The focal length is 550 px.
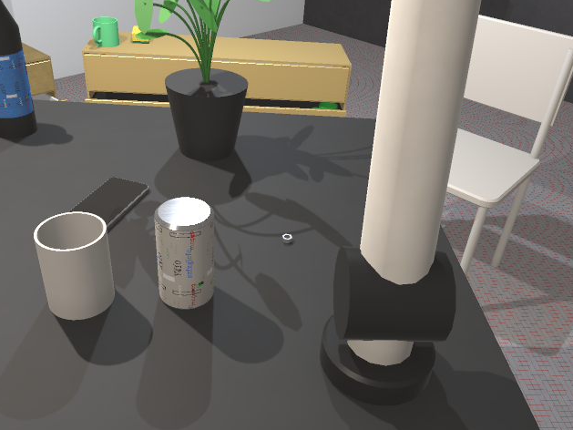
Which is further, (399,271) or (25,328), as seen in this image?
(25,328)

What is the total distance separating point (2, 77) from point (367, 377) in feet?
2.562

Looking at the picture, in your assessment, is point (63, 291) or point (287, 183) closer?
point (63, 291)

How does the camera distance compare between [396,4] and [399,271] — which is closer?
[396,4]

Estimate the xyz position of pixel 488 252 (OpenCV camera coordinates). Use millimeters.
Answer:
(791, 148, 2134)

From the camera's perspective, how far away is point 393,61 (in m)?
0.453

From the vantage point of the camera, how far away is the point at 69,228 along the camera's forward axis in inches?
25.10

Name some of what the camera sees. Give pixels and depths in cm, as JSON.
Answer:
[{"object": "phone", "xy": [112, 199], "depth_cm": 82.4}, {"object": "mug", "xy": [76, 269], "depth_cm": 58.7}, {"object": "can", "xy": [185, 252], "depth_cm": 60.1}]

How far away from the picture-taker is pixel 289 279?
0.714 meters

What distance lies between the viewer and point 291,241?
0.783 meters

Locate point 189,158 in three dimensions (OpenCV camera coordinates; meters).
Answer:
(-0.172, -0.101, 0.969)

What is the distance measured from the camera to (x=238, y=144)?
103.1cm

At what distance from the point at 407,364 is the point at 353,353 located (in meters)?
0.056

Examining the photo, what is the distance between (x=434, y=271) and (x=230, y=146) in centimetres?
54.3

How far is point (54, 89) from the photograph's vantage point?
1944mm

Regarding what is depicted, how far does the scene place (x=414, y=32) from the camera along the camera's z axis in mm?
433

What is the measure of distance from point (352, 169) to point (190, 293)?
449mm

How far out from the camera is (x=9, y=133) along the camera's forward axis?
3.192 feet
